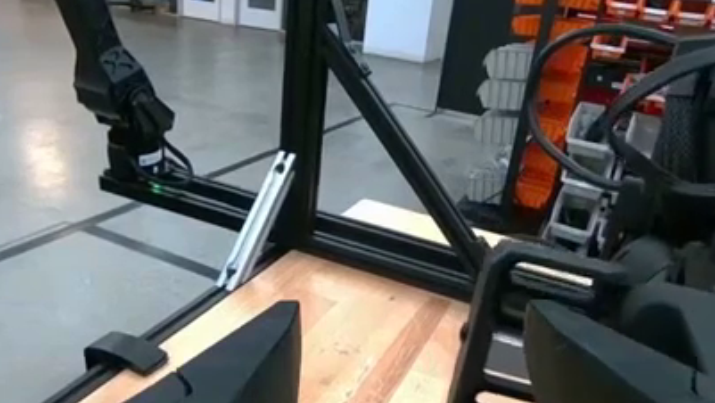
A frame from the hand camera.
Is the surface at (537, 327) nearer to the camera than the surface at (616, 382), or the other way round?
surface at (616, 382)
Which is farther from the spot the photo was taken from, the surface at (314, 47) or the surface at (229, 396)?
surface at (314, 47)
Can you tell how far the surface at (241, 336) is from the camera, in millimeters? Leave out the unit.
87
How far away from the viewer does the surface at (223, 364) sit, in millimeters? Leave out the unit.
76
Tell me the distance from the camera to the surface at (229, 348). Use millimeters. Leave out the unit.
82
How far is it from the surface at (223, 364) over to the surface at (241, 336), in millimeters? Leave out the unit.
11
